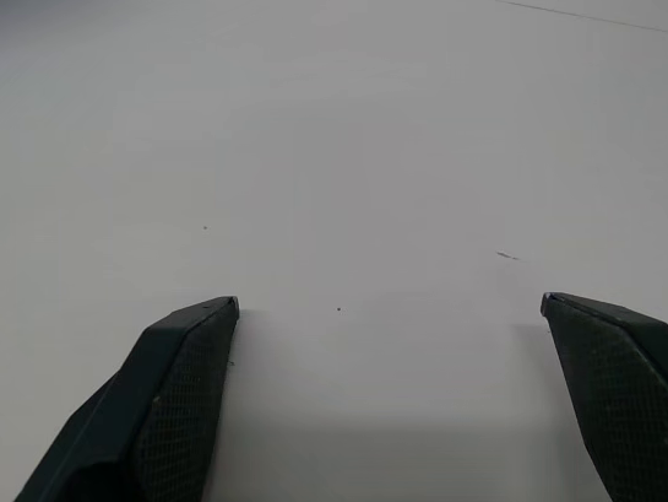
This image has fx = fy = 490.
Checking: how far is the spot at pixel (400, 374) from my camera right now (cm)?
10.8

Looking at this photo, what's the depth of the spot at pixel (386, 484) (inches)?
3.6

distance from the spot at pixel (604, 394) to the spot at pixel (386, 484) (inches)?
1.7

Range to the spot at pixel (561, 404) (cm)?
10.4

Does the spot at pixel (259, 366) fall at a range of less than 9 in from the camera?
Yes.

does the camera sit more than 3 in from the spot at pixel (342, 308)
Yes.

